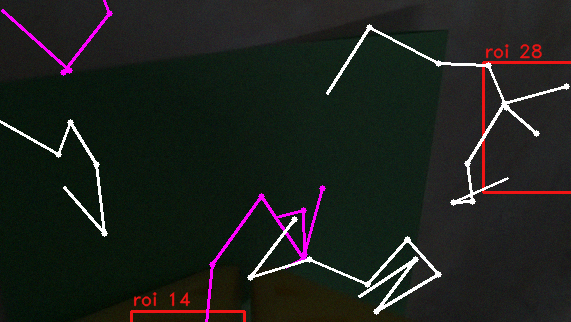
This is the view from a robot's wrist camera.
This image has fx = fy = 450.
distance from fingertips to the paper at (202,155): 0.033 metres
